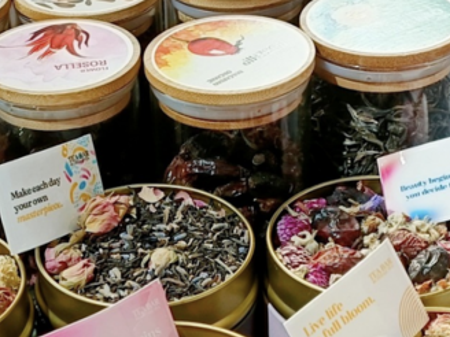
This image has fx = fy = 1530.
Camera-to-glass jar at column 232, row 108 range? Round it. 59 centimetres
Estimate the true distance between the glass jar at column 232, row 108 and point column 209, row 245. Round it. 5 centimetres
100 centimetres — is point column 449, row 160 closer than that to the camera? yes
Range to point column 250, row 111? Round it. 60 centimetres
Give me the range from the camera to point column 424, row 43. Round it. 62 centimetres
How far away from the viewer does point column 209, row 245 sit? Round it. 59 centimetres
